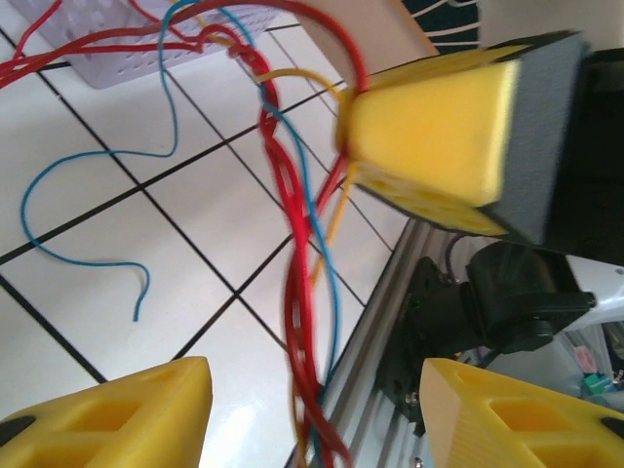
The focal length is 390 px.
1. Give the depth of the spot at x=228, y=425 relative to the camera. Answer in cm. Number only.
23.3
2. Out of the spot at x=163, y=291 and the spot at x=518, y=241, which one is the farther away?
spot at x=163, y=291
3. Report the point-to-point distance between the spot at x=212, y=255 and the spot at x=163, y=291. Answer in cm. Number only.
4.7
4. How far from the camera would you say the spot at x=541, y=193 is? Answer in cm. Number only.
10.8
